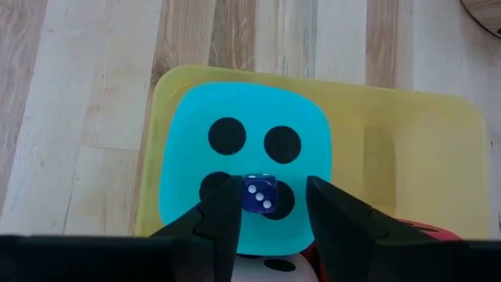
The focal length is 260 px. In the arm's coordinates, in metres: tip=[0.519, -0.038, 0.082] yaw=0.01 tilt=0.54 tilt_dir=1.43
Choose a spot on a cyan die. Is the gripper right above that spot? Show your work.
Cyan die: at (243, 160)
Where the gripper would land: (276, 184)
Error right in the image ≈ -0.014 m
Error up in the image ≈ 0.011 m
Image right, in the arm's axes = (cos(yaw), sin(yaw)) = (cos(0.01), sin(0.01)) = (1.000, 0.010)
Image up, in the arm's axes = (-sin(yaw), cos(yaw)) = (-0.010, 1.000)
Move = error right × image right + error up × image up = -0.014 × (1.000, 0.010) + 0.011 × (-0.010, 1.000) = (-0.014, 0.011) m
New position = tip + move = (0.519, -0.038) + (-0.014, 0.011) = (0.505, -0.027) m
Length of the move = √((-0.014)² + 0.011²) = 0.018 m
Lined up (within 0.02 m)? 0.018 < 0.02, so yes
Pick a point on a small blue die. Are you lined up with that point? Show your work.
Small blue die: at (258, 194)
Where the gripper would land: (276, 184)
Error right in the image ≈ -0.009 m
Error up in the image ≈ -0.004 m
Image right, in the arm's axes = (cos(yaw), sin(yaw)) = (cos(0.01), sin(0.01)) = (1.000, 0.010)
Image up, in the arm's axes = (-sin(yaw), cos(yaw)) = (-0.010, 1.000)
Move = error right × image right + error up × image up = -0.009 × (1.000, 0.010) + (-0.004) × (-0.010, 1.000) = (-0.009, -0.004) m
New position = tip + move = (0.519, -0.038) + (-0.009, -0.004) = (0.510, -0.042) m
Length of the move = √((-0.009)² + (-0.004)²) = 0.010 m
Lined up (within 0.02 m)? 0.010 < 0.02, so yes
